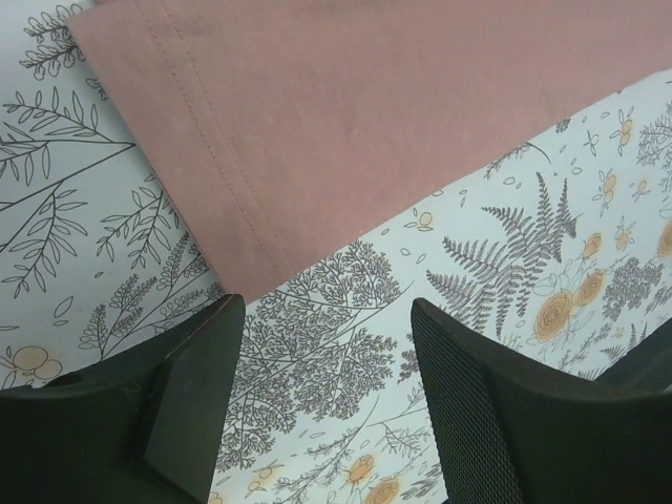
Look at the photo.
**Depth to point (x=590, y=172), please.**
approximately 25.7 centimeters

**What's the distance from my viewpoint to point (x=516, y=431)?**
approximately 6.6 centimeters

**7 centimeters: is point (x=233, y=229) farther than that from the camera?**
yes

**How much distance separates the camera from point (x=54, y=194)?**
approximately 13.0 centimeters

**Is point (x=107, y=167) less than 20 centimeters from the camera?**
yes

